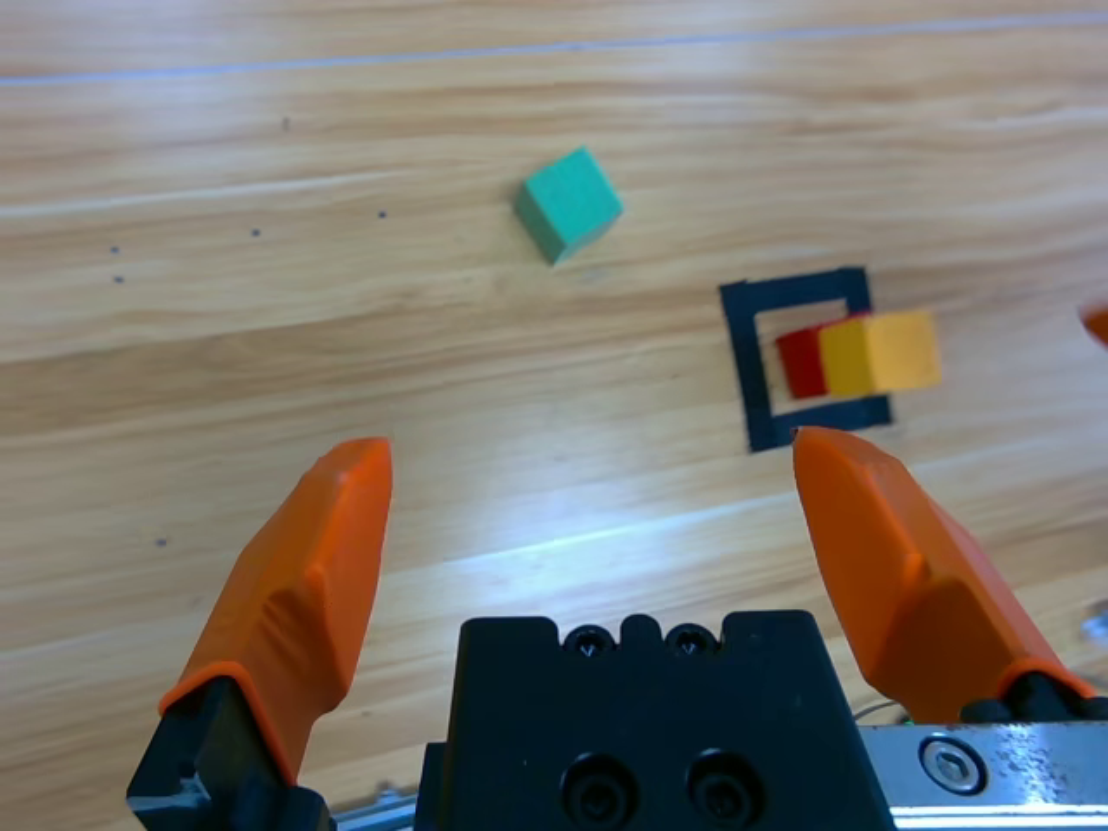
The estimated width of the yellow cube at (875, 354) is 3.9 centimetres.
